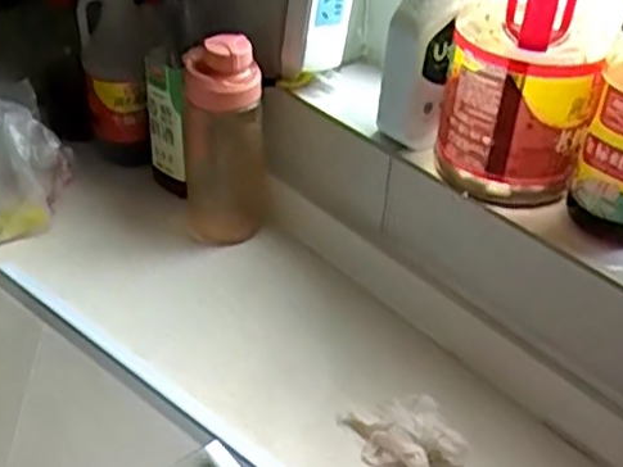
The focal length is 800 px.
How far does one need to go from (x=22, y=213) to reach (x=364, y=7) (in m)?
0.386

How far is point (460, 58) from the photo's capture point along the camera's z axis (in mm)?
574

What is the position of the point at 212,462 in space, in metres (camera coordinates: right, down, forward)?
(-0.067, 0.156, 0.547)

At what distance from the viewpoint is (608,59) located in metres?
0.548

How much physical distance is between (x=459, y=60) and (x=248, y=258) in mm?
281

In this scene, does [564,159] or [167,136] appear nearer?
[564,159]

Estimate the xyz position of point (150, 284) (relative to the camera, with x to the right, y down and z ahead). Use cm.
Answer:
(-14.9, 4.7, 74.2)

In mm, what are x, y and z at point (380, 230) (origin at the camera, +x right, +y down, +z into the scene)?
(60, -3, 698)

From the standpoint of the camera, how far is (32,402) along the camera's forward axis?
609mm

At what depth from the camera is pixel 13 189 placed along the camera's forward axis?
2.562ft

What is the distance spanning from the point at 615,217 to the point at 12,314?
0.484 metres

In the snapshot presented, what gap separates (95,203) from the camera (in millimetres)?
846

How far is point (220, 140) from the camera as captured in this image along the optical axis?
72.4cm

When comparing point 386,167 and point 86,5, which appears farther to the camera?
point 86,5

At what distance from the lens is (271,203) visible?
0.775m

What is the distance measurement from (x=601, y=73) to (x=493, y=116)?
0.248ft

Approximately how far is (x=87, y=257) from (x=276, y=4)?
302 millimetres

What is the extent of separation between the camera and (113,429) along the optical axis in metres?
0.573

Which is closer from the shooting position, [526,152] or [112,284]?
[526,152]

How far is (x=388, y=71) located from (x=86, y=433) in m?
0.362

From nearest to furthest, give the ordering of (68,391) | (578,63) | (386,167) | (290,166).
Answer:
(578,63)
(68,391)
(386,167)
(290,166)

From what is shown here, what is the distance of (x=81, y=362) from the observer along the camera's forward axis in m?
0.643

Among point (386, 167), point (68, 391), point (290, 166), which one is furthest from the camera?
point (290, 166)
